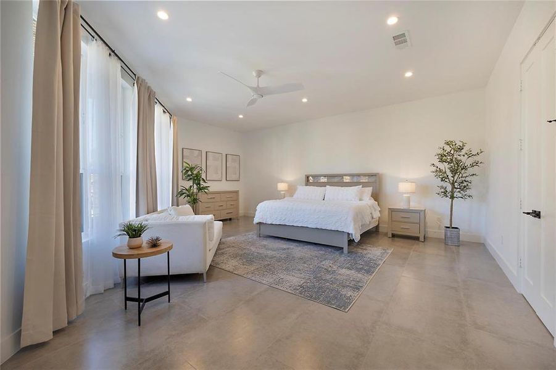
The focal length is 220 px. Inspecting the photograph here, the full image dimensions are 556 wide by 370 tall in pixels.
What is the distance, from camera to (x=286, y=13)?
2.35m

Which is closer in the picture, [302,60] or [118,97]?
[118,97]

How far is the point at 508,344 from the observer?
162 cm

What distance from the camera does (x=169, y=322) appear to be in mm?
1896

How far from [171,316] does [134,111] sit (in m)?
3.00

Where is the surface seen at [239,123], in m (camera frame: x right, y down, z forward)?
(-1.24, -1.97, 6.91)

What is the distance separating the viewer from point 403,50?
303 cm

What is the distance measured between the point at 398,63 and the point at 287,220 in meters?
3.28

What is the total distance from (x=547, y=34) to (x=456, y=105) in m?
3.07

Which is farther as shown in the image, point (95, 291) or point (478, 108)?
point (478, 108)

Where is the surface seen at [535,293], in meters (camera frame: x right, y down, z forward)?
(2.41, 1.02, 2.03)

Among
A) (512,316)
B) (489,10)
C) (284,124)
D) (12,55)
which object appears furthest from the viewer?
(284,124)

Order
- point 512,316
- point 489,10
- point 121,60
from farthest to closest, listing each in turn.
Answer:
point 121,60
point 489,10
point 512,316

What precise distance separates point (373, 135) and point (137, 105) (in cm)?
516

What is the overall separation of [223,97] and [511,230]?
5.24 meters

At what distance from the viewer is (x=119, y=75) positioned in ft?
9.36

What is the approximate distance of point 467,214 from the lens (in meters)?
4.50

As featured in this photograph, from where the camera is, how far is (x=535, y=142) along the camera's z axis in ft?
6.94

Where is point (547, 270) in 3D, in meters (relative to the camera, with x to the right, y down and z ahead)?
(2.30, 0.73, 1.86)

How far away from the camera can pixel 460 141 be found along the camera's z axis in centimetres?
451

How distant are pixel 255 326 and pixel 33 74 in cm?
262

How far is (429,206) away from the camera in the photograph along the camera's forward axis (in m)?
4.88

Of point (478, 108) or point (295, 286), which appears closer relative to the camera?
point (295, 286)
